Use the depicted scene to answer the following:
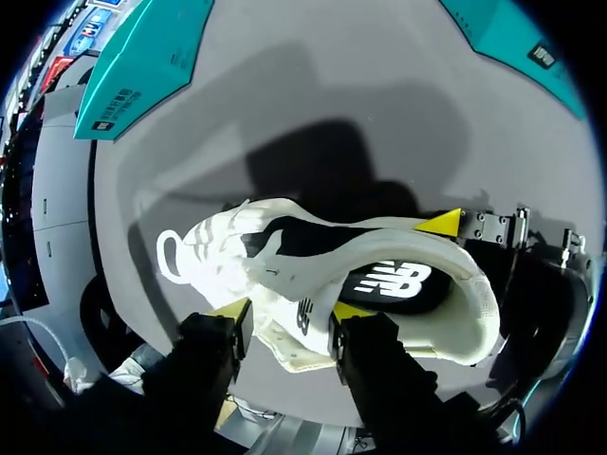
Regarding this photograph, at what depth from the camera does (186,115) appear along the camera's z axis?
0.766 ft

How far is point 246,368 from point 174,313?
0.173m

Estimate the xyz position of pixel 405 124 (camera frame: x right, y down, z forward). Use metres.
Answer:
(0.102, -0.096, 0.151)

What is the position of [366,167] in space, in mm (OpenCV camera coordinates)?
(64, -55, 171)

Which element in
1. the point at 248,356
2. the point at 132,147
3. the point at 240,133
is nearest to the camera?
the point at 240,133

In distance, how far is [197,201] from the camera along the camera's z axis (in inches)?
9.60

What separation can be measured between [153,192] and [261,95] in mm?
244

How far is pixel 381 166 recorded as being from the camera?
16.6 cm

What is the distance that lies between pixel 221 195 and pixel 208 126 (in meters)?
0.098

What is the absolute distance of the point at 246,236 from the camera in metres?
0.159

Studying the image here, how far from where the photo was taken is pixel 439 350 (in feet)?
0.254

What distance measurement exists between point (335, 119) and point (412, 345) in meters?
0.198

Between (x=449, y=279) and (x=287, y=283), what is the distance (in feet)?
0.408

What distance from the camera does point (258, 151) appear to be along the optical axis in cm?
20.4

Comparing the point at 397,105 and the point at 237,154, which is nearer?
the point at 397,105

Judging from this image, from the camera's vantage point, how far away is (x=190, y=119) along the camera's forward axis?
0.232 meters

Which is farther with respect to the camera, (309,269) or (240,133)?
(240,133)

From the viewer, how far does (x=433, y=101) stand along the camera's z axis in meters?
0.134

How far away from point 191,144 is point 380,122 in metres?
0.240

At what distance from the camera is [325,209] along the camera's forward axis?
7.49 inches

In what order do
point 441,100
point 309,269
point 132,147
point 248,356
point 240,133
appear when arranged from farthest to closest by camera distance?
point 132,147 → point 248,356 → point 240,133 → point 441,100 → point 309,269

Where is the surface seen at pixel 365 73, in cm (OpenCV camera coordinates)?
(7.1, -15.7, 15.2)

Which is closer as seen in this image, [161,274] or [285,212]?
[285,212]
